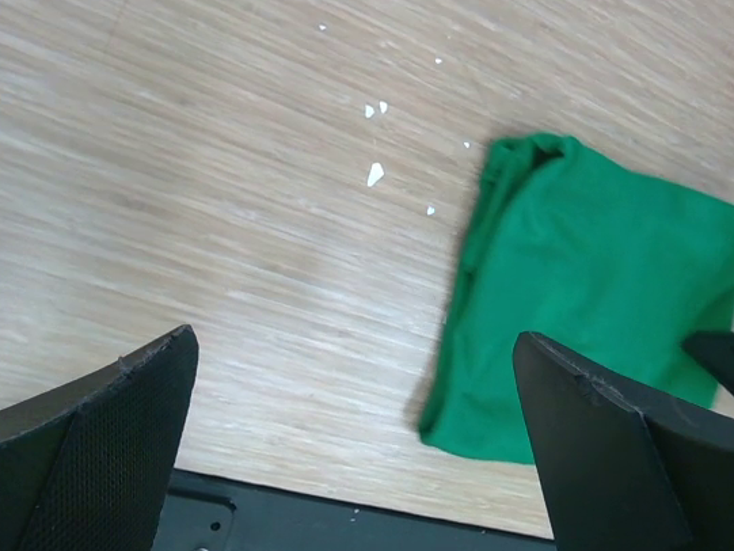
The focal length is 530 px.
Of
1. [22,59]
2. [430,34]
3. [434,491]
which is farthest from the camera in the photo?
[434,491]

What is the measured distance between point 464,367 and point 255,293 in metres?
0.154

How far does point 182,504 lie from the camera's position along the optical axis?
0.338 metres

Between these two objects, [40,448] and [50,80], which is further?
[50,80]

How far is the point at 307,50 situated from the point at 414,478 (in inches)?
11.95

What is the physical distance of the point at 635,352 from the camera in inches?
16.46

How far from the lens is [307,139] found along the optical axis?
0.343 metres

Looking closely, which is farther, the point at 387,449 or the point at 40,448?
the point at 387,449

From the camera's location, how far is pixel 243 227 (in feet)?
1.105

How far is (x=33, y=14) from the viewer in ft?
0.967

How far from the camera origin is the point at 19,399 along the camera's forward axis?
1.017ft

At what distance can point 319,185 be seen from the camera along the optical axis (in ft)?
1.141

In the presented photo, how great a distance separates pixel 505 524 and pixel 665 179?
0.995ft

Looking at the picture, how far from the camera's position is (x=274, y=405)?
35.3 cm

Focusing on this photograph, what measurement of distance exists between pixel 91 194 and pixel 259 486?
0.701ft

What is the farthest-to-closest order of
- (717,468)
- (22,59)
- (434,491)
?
(434,491) → (22,59) → (717,468)

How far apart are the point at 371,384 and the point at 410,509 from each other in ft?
0.335

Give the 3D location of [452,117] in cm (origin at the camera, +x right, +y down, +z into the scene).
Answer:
(5.9, -10.9, 36.9)

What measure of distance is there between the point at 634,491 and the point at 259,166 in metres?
0.292

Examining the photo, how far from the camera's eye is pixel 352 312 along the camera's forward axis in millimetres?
362

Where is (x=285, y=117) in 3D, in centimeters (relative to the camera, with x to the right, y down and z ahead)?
(-5.1, -10.0, 33.8)

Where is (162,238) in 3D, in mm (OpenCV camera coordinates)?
(-124, -23, 324)

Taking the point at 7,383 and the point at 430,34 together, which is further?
the point at 430,34
